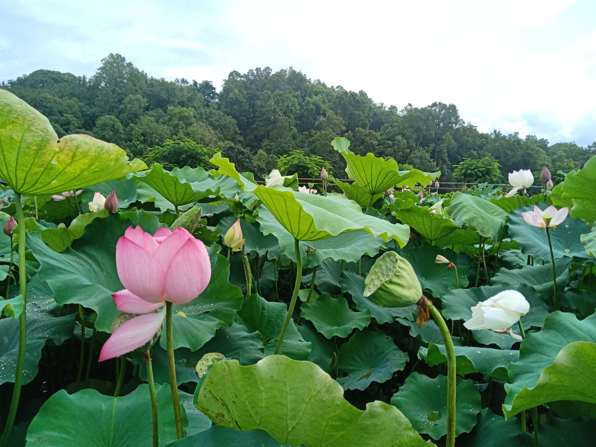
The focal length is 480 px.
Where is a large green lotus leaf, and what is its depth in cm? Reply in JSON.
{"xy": [315, 211], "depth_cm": 110.8}
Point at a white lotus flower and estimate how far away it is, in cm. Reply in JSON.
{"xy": [498, 311], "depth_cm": 100.8}
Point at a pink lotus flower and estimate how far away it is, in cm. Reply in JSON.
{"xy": [154, 282], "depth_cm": 74.0}
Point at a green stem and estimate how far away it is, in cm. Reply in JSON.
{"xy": [173, 371], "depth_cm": 75.9}
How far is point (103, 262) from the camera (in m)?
1.329
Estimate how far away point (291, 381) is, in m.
0.753
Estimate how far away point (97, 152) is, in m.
1.157
